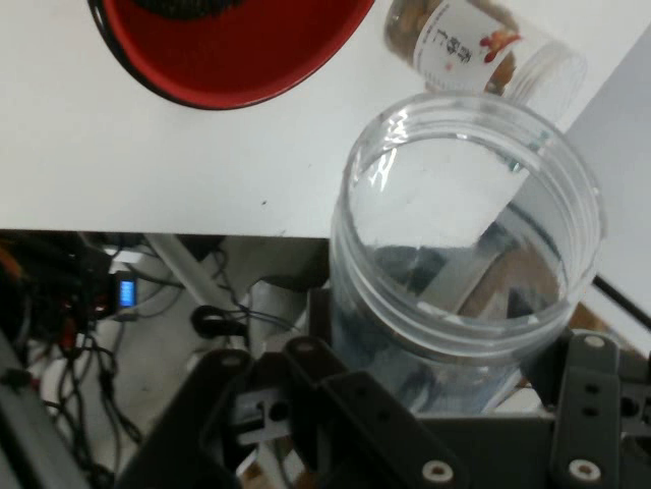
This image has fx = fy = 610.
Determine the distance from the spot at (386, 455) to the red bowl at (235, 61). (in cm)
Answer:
23.6 centimeters.
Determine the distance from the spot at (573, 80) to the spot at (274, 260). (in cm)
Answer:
123.2 centimeters.
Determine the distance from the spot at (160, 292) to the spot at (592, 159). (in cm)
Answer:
91.6 centimeters.
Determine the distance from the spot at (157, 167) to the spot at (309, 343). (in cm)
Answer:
24.8 centimeters.
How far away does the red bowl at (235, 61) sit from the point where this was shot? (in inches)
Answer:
11.5 inches.
